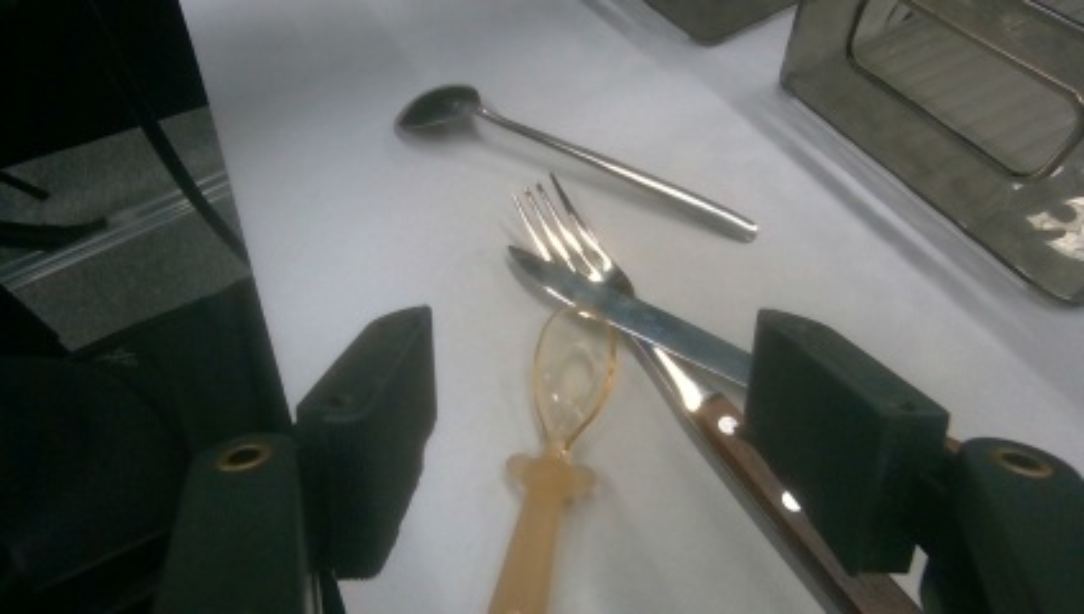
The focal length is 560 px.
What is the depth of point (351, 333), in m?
0.212
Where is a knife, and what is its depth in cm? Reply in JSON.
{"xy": [607, 303], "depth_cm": 20.0}
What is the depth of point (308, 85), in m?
0.302
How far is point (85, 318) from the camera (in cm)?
106.8
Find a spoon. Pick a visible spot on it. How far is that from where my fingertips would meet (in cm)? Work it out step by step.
Where the fingertips would meet: pixel (585, 339), depth ≈ 11.2 cm
Spoon: pixel (576, 341), depth ≈ 19.9 cm
Forward = object depth − fingertip depth = 19.9 − 11.2 = 8.7 cm
Right of the fingertips ≈ 0.4 cm
Down from the fingertips ≈ 0.6 cm
Straight-line distance = √(forward² + right² + down²) = √(8.7² + 0.4² + 0.6²) = 8.7 cm
